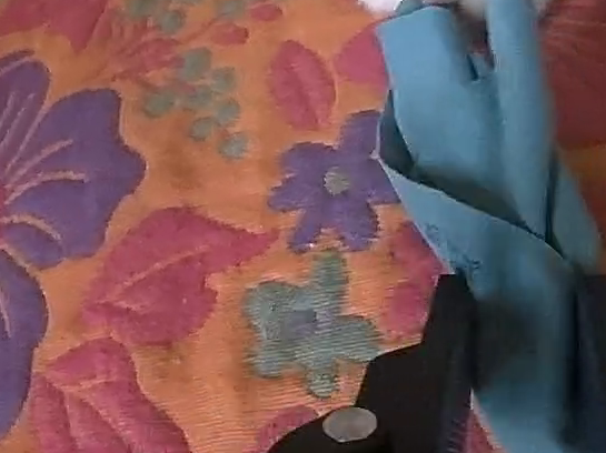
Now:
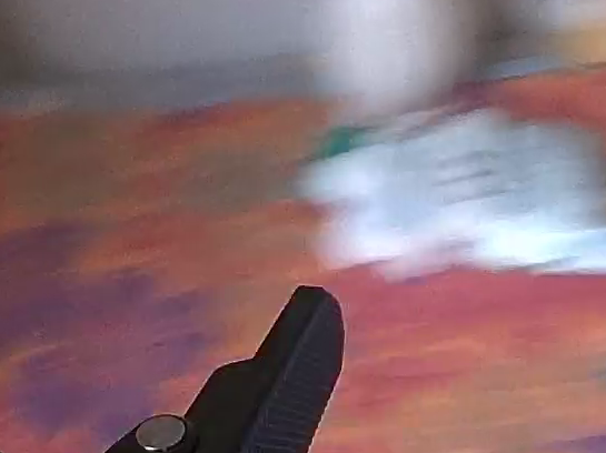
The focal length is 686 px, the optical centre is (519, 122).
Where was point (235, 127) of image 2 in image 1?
out of view
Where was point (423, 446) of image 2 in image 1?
hidden
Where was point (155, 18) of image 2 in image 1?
out of view
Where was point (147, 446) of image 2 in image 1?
on the gripper
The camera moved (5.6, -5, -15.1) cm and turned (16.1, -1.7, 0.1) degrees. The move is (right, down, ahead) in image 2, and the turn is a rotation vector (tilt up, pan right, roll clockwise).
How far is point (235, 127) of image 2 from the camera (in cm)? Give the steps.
In image 1: out of view, so can't triangulate
Depth ~ 42.9 cm
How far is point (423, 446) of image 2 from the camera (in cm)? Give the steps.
In image 1: hidden, so can't triangulate
Depth ~ 25.3 cm
